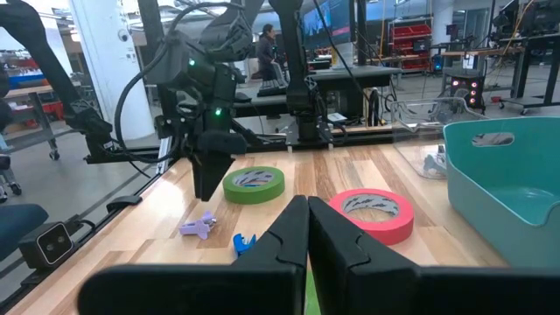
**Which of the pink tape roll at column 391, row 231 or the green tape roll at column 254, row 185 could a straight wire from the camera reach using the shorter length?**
the pink tape roll

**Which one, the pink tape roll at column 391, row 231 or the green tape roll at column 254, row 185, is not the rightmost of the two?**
the green tape roll

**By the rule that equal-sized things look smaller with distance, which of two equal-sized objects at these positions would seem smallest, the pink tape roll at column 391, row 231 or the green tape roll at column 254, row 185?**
the green tape roll

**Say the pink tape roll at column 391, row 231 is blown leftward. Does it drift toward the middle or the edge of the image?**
the middle

